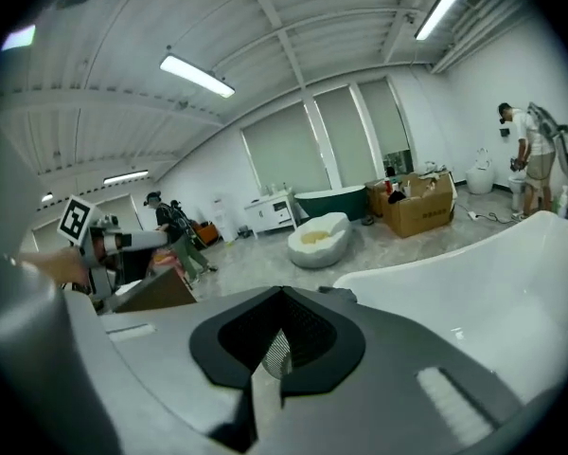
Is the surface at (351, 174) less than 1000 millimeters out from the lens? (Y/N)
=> N
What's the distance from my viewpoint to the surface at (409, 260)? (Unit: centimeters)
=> 108.9 centimeters
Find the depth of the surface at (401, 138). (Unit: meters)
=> 2.054 meters
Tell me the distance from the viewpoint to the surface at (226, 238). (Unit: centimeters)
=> 357.3 centimeters
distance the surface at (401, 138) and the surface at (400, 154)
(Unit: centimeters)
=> 31.0 centimeters
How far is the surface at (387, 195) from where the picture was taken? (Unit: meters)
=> 1.611 meters
